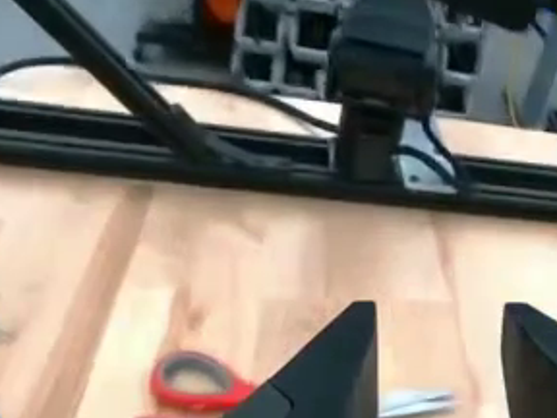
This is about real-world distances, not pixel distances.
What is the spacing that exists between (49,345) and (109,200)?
14.8cm

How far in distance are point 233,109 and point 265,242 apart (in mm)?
206

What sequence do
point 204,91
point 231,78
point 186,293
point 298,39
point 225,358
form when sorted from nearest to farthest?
point 225,358 < point 186,293 < point 204,91 < point 298,39 < point 231,78

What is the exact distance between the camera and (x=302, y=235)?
49.9cm

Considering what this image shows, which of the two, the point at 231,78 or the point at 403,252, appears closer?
the point at 403,252

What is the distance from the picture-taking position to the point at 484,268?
1.592ft

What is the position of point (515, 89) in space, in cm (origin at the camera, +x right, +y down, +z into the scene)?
(106.8, -53.7, 268.7)

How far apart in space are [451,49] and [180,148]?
176.3 cm

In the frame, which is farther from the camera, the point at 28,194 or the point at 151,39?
the point at 151,39

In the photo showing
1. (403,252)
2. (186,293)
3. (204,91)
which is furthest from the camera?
(204,91)

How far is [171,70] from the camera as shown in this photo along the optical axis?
8.081 ft

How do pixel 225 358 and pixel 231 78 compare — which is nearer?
pixel 225 358

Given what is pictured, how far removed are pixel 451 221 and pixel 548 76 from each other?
2132 mm

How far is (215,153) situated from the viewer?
52.7cm

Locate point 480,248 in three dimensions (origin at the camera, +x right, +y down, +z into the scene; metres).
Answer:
(0.170, 0.033, 0.504)

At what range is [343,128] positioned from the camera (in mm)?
523

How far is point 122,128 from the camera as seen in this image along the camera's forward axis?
0.558 m

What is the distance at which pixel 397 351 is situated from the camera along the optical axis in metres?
0.407

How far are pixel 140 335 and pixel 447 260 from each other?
0.240 metres

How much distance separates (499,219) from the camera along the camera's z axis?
54.3 centimetres

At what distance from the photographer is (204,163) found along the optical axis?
0.529m

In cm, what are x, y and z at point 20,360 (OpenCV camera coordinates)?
(-14.6, 8.8, 38.2)

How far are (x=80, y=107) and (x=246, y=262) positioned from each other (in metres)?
0.226
